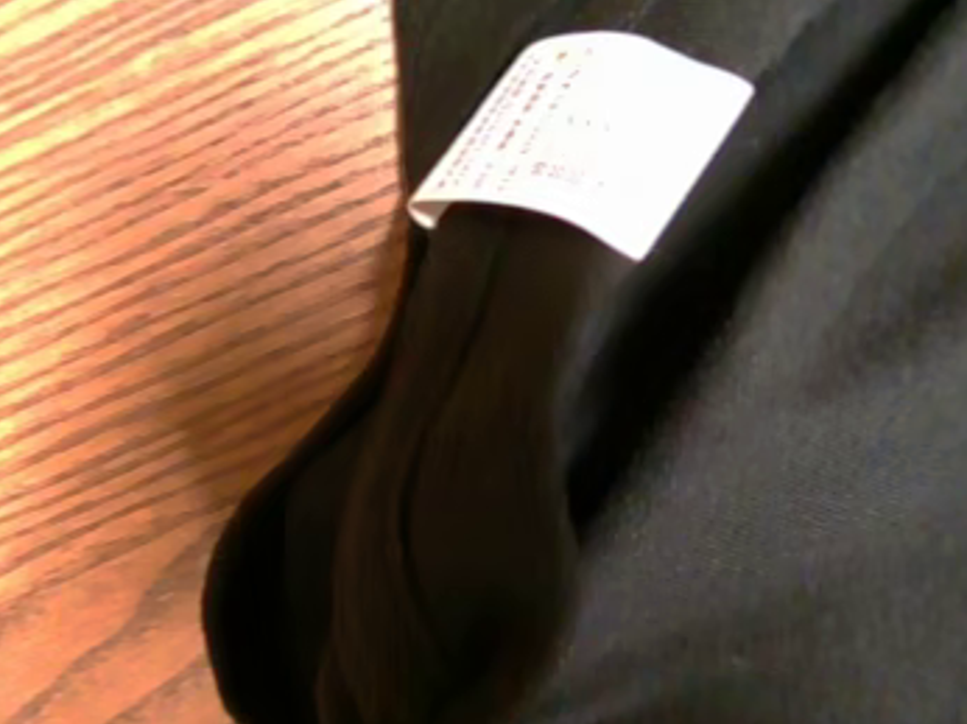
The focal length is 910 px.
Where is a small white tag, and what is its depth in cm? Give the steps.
Position in the image: (596, 132)
Endpoints: (493, 92), (672, 212)
Size in pixels = √((672 − 493)² + (212 − 92)²) = 216 px
Actual size ≈ 4.0 cm
Depth = focal length × actual size ÷ size in pixels = 910 × 4.0 ÷ 216 = 16.9 cm
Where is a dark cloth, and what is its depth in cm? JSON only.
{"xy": [783, 529], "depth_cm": 18.3}
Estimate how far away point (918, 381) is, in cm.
17.3
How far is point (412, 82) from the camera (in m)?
0.158
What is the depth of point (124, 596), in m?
0.180
